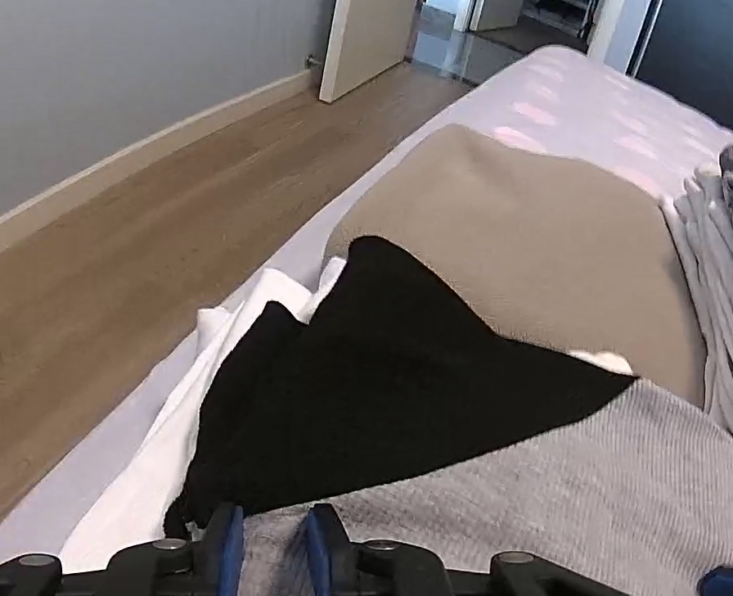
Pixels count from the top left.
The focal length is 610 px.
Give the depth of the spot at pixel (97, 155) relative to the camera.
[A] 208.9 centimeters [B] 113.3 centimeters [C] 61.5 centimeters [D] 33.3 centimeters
B
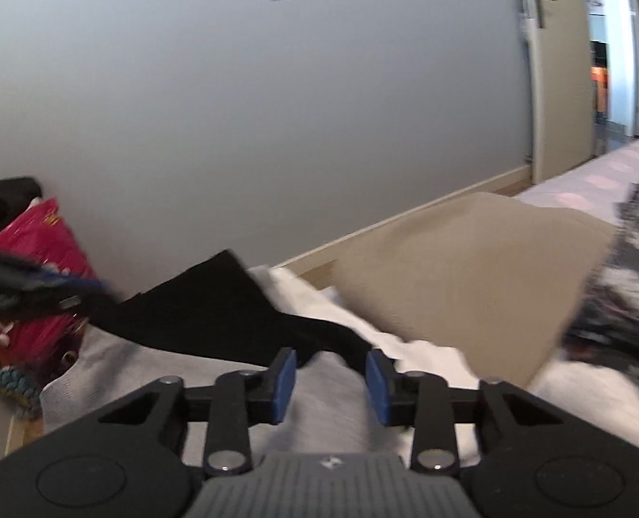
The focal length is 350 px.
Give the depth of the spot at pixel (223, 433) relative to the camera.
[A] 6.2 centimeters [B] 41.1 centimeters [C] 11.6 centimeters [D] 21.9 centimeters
A
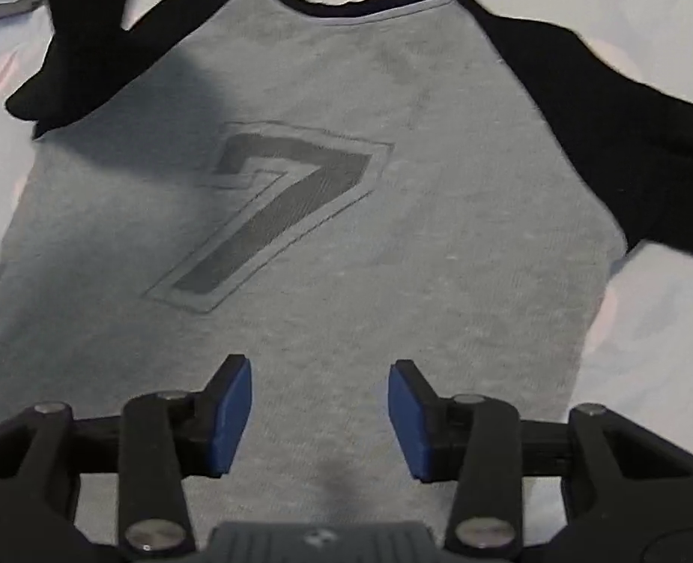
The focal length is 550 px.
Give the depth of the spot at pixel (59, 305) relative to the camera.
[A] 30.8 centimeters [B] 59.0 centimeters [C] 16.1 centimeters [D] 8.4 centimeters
A
